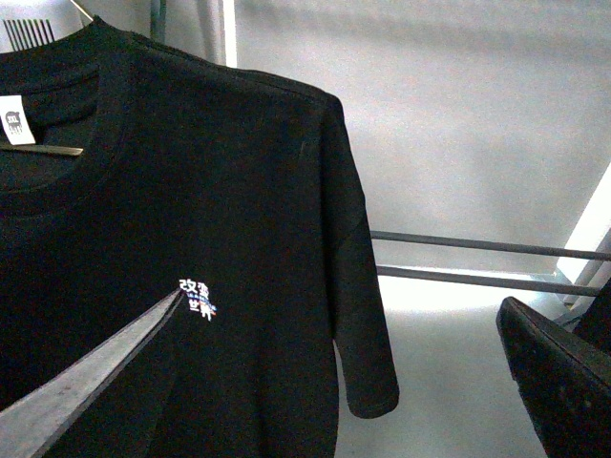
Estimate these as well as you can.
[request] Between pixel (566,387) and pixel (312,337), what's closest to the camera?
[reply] pixel (566,387)
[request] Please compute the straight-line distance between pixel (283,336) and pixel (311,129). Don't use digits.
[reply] seven inches
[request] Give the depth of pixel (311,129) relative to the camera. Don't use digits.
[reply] eleven inches
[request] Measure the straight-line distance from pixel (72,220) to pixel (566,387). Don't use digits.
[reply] ten inches
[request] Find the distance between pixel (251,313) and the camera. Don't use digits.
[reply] thirteen inches
